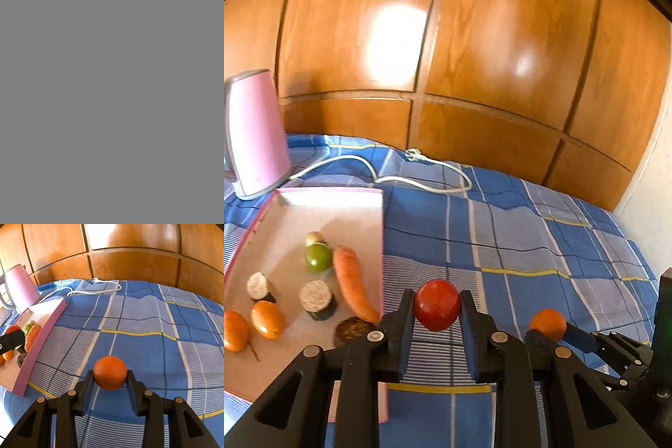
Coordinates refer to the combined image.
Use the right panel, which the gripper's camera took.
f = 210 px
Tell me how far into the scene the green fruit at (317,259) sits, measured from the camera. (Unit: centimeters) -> 19.4 cm
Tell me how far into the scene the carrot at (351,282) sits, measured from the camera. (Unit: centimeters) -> 17.6 cm
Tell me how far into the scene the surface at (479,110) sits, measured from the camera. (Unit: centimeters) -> 44.4 cm
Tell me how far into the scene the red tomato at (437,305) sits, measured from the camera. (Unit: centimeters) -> 10.3 cm
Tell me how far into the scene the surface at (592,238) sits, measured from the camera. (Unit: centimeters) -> 41.2 cm
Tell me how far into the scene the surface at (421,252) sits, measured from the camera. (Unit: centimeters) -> 27.6 cm
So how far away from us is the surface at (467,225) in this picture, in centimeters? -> 34.1 cm
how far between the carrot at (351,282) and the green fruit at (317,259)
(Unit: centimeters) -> 5.5 cm
